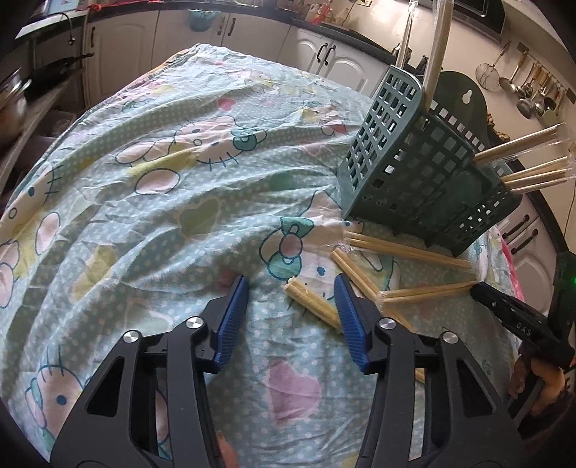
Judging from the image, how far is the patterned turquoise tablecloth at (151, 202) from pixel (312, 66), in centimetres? That's roughly 125.0 centimetres.
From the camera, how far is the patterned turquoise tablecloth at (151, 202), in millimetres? 124 millimetres.
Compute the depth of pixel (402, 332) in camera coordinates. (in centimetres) About 6.9 centimetres.
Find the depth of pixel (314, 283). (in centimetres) That's 13.2 centimetres.
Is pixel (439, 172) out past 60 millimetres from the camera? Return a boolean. true
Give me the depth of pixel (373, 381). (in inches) Approximately 4.1 inches.
